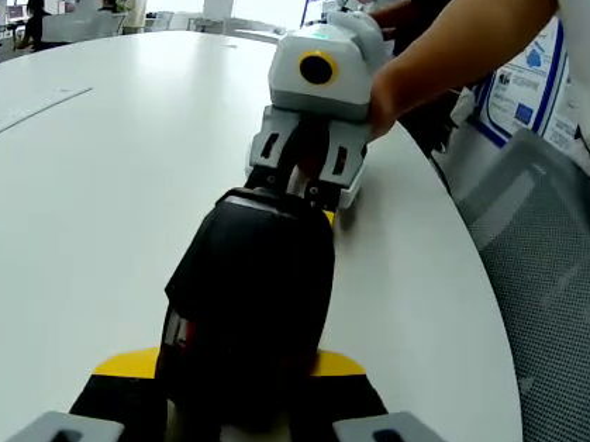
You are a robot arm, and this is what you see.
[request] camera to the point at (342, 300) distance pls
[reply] approx. 18.3 cm
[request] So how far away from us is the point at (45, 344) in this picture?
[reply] approx. 9.6 cm
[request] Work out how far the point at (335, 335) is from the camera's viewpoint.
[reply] approx. 16.1 cm
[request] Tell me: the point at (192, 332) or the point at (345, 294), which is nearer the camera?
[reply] the point at (192, 332)
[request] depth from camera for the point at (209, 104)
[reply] approx. 40.0 cm
